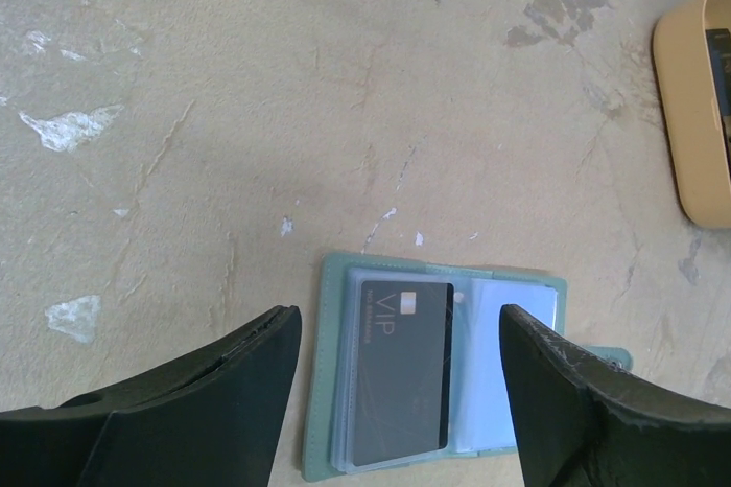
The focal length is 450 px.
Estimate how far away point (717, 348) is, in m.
0.40
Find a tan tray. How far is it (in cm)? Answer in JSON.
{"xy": [723, 199], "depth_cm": 33.9}
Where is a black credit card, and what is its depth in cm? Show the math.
Position in the image: (403, 362)
Edges: (399, 457), (405, 282)
Span in pixels = sqrt((405 - 399)**2 + (457 - 282)**2) = 175 px
Physical span ~ 8.5 cm
Depth = focal length * physical span / span in pixels = 450 * 8.5 / 175 = 21.9 cm
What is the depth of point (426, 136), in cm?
24.7
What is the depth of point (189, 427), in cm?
7.6
